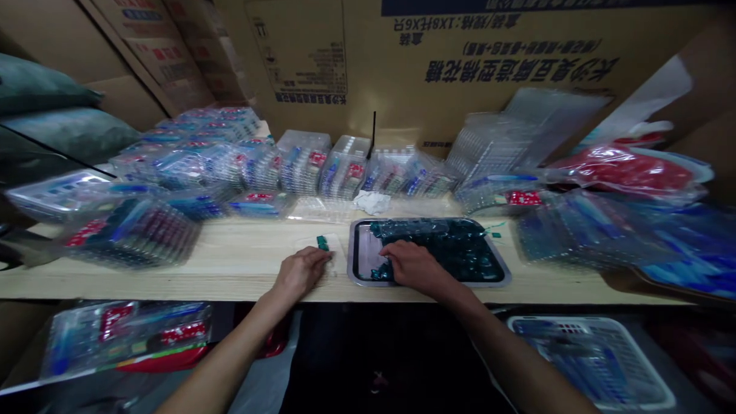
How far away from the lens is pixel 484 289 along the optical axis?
1.180 ft

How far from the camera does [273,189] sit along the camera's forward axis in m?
0.565

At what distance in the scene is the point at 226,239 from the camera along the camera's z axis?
452mm

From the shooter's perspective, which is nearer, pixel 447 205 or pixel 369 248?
pixel 369 248

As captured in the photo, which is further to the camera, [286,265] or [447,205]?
[447,205]

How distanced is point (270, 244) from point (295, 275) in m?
0.179

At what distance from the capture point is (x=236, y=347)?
0.239 m

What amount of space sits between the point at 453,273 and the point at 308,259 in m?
0.280

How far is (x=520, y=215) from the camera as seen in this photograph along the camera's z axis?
50.3cm

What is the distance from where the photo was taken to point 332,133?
26.66 inches

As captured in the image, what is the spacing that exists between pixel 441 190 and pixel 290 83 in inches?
23.79

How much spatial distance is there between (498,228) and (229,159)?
2.542 feet

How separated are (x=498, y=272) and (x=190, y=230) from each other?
700 mm

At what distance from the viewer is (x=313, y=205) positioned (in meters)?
0.591

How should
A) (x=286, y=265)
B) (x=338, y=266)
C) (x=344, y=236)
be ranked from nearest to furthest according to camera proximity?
1. (x=286, y=265)
2. (x=338, y=266)
3. (x=344, y=236)

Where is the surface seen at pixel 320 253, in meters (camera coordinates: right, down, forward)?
(-0.093, 0.119, 0.367)

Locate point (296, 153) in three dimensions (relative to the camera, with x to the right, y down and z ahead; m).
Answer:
(-0.190, -0.187, 0.506)

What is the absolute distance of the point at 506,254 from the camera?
0.429 m

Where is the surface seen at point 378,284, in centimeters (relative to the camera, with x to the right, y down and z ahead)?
(2.0, 19.4, 36.0)

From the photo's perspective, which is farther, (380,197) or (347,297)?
(380,197)

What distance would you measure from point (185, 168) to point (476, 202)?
2.609 feet

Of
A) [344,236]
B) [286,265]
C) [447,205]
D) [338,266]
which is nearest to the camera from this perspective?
[286,265]

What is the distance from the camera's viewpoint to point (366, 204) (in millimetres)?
489
